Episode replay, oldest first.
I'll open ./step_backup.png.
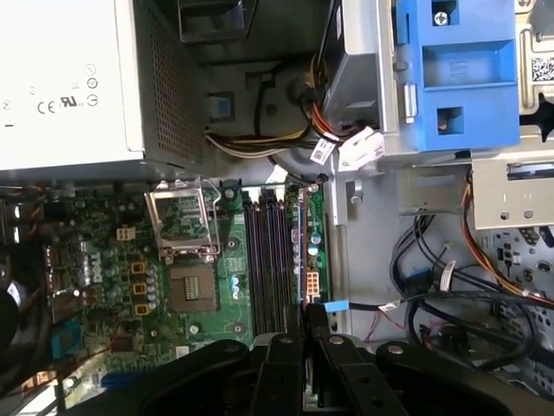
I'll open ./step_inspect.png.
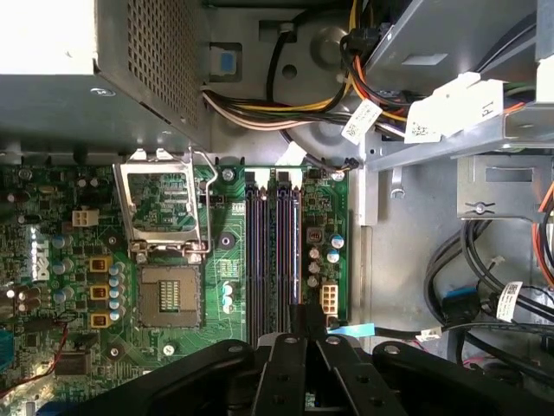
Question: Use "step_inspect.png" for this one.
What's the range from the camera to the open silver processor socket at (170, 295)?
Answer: 23 centimeters

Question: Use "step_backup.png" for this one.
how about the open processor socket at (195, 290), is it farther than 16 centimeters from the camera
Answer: yes

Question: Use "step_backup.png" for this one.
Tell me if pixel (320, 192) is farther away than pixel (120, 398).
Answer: yes

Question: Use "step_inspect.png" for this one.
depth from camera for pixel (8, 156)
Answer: 22 centimeters

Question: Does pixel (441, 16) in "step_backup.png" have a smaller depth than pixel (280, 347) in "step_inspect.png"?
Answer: no

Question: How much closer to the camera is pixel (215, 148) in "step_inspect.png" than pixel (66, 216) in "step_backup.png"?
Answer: 6 centimeters

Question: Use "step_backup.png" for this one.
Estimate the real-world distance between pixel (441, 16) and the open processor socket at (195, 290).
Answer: 26 centimeters

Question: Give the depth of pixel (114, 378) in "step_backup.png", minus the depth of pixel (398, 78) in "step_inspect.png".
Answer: 11 centimeters

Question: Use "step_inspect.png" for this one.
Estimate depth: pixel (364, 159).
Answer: 23 centimeters

